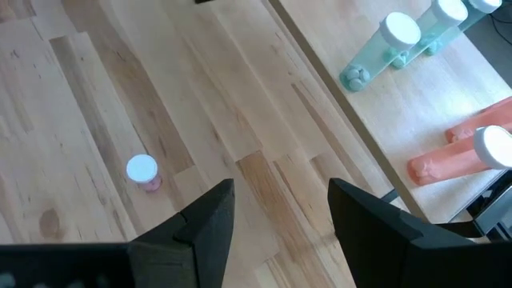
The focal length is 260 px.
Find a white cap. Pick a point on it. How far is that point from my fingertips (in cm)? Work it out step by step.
Where the fingertips would meet: pixel (286, 188), depth ≈ 10.9 cm
White cap: pixel (141, 166), depth ≈ 23.9 cm
Forward = object depth − fingertip depth = 23.9 − 10.9 = 13.0 cm
Right of the fingertips ≈ -12.2 cm
Down from the fingertips ≈ 0.2 cm
Distance = √(forward² + right² + down²) = √(13.0² + (-12.2)² + 0.2²) = 17.8 cm
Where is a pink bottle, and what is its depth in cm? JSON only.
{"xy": [481, 153], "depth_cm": 15.0}
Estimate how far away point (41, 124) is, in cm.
28.5
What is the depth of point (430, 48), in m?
0.25
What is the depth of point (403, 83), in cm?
23.7
